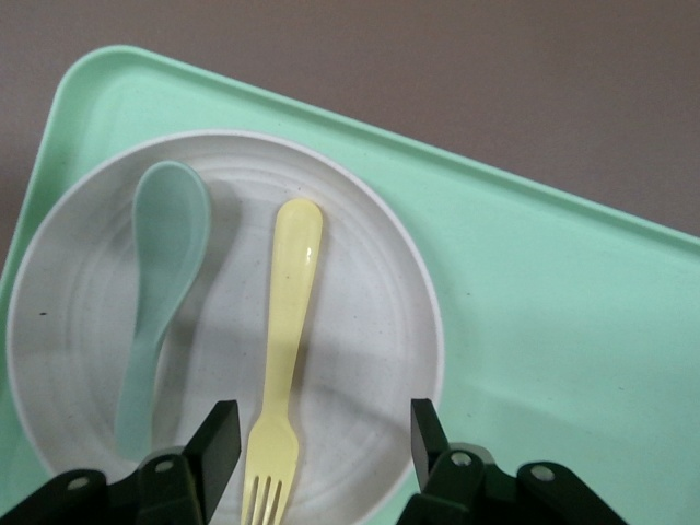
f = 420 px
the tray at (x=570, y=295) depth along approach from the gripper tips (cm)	4.4
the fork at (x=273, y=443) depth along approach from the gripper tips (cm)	3.6
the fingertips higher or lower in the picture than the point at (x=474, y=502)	higher
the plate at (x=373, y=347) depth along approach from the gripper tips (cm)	4.8
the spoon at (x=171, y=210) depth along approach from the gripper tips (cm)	3.8
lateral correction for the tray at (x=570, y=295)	right
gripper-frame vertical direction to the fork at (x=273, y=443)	down
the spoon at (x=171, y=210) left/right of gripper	left
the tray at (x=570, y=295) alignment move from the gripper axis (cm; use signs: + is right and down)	(11.7, -3.9)
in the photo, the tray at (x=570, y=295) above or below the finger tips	above
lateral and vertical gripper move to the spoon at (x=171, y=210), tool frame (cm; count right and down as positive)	(-7.1, -8.0)
